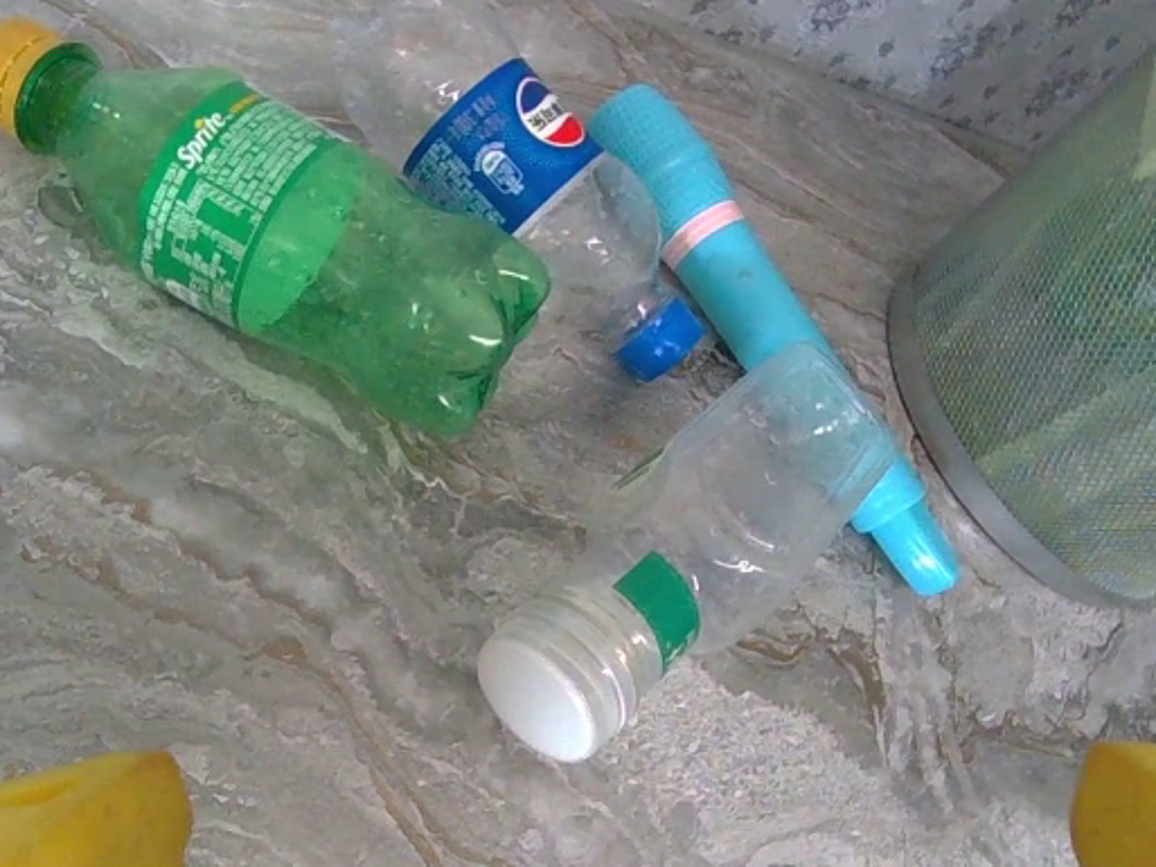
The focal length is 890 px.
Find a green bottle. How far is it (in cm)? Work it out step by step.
Pixel: (309, 239)
Opposite edges: (184, 302), (295, 112)
Size in pixels = √((295 − 184)² + (302 − 112)²) = 220 px
True size ≈ 5.9 cm
Distance from the camera = focal length × true size ÷ size in pixels = 890 × 5.9 ÷ 220 = 23.9 cm
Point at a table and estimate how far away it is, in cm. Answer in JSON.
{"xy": [219, 600], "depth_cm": 22.4}
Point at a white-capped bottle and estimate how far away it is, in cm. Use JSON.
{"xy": [719, 528], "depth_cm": 24.8}
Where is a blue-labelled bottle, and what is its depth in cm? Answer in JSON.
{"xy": [523, 149], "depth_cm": 28.2}
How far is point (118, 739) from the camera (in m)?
0.199
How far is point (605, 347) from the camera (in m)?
0.334
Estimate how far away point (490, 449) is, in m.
0.288
